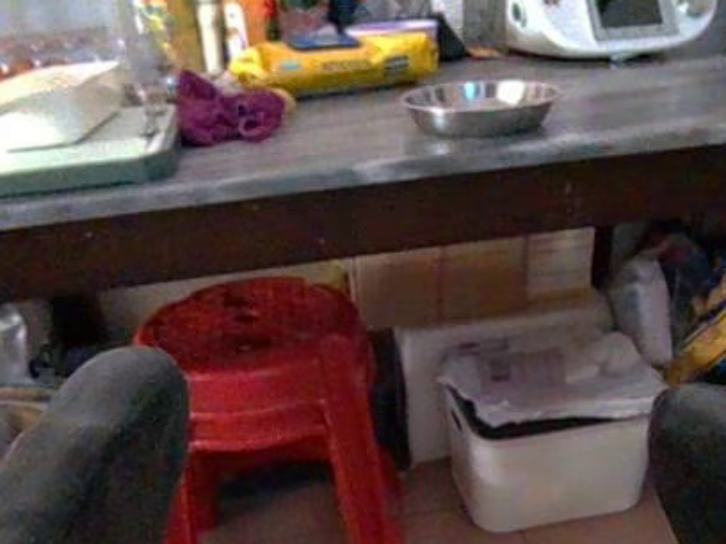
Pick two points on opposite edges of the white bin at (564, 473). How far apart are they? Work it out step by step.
Actual size ≈ 31.6 cm
Opposite edges: (453, 459), (642, 483)
Size in pixels = √((642 - 453)² + (483 - 459)²) = 191 px
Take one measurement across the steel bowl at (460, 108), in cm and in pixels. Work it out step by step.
Actual size ≈ 12.8 cm
Opposite edges: (408, 108), (548, 108)
Size in pixels = 548 - 408 = 140 px
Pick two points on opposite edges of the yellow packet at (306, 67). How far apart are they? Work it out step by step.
Actual size ≈ 25.9 cm
Opposite edges: (232, 73), (436, 57)
Size in pixels = √((436 - 232)² + (73 - 57)²) = 205 px
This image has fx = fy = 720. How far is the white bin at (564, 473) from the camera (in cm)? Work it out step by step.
Depth = focal length × actual size / size in pixels = 720 × 31.6 / 191 = 119.1 cm
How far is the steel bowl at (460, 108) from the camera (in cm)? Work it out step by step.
Depth = focal length × actual size / size in pixels = 720 × 12.8 / 140 = 65.8 cm
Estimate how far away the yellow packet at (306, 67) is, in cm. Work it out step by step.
Depth = focal length × actual size / size in pixels = 720 × 25.9 / 205 = 91.0 cm
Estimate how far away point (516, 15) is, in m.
1.05
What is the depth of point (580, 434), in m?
1.10
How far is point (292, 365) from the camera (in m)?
0.85
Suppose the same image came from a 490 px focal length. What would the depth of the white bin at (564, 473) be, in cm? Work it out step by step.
Depth = focal length × actual size / size in pixels = 490 × 31.6 / 191 = 81.1 cm
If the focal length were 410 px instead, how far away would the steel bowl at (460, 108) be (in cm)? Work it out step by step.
Depth = focal length × actual size / size in pixels = 410 × 12.8 / 140 = 37.5 cm
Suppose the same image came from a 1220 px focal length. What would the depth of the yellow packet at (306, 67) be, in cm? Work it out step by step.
Depth = focal length × actual size / size in pixels = 1220 × 25.9 / 205 = 154.1 cm
